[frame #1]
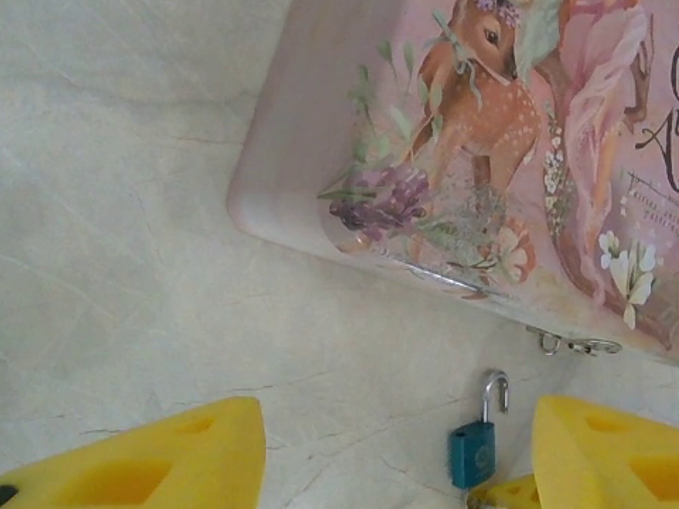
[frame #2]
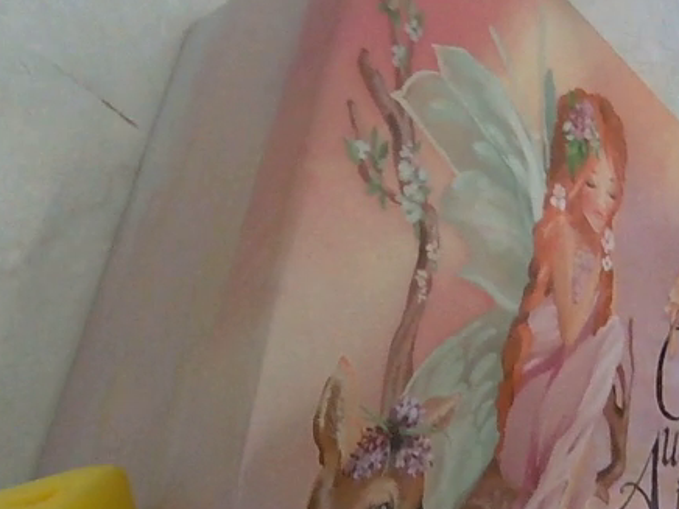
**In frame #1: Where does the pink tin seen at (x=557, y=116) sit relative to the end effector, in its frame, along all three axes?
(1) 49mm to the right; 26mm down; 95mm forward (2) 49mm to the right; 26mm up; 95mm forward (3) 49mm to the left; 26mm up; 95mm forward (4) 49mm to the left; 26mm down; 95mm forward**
(2) 49mm to the right; 26mm up; 95mm forward

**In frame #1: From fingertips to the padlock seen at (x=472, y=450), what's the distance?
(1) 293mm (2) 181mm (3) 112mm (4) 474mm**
(2) 181mm

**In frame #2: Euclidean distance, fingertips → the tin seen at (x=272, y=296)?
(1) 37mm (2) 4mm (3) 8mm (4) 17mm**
(1) 37mm

